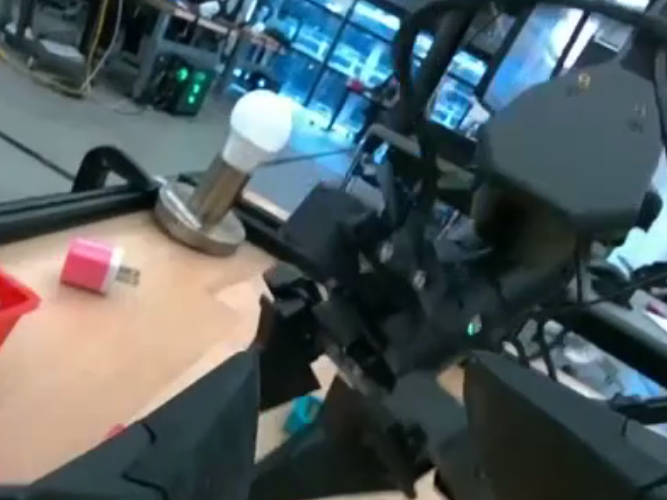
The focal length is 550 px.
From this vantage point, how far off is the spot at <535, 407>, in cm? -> 8.0cm
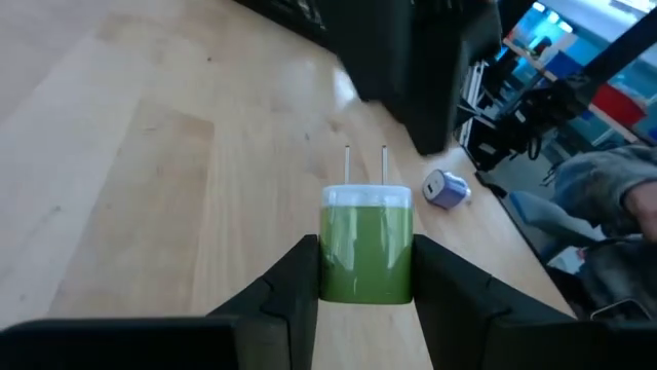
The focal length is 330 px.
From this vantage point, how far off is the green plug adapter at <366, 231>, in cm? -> 9.4cm
